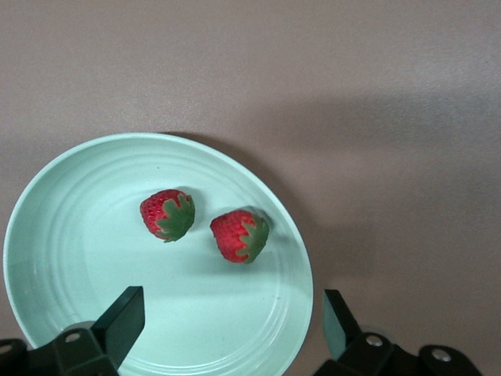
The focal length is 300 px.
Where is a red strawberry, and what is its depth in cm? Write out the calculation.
Location: (240, 231)
Edge pixels: (233, 210), (252, 261)
Size in pixels = √((252 − 233)² + (261 − 210)²) = 54 px
True size ≈ 3.2 cm
Depth = focal length × true size / size in pixels = 300 × 3.2 / 54 = 17.8 cm
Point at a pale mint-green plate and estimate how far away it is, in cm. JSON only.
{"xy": [223, 317], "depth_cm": 21.5}
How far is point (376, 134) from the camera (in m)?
0.185
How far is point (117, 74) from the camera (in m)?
0.188
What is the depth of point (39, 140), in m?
0.202
